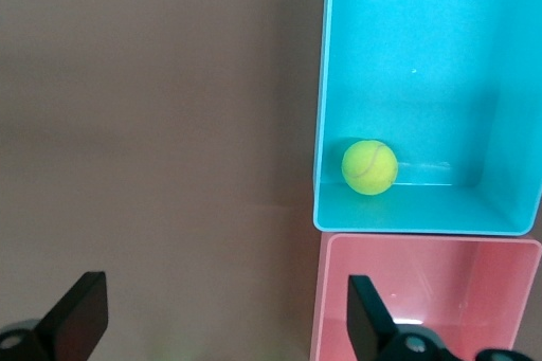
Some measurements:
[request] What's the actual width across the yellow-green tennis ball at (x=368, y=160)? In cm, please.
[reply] 6.4 cm
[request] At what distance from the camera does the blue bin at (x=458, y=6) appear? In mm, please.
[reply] 465 mm
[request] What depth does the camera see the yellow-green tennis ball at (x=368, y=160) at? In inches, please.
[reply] 18.7 in
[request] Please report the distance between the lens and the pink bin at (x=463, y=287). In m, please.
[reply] 0.591 m
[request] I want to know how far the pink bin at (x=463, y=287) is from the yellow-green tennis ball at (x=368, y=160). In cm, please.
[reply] 28.1 cm
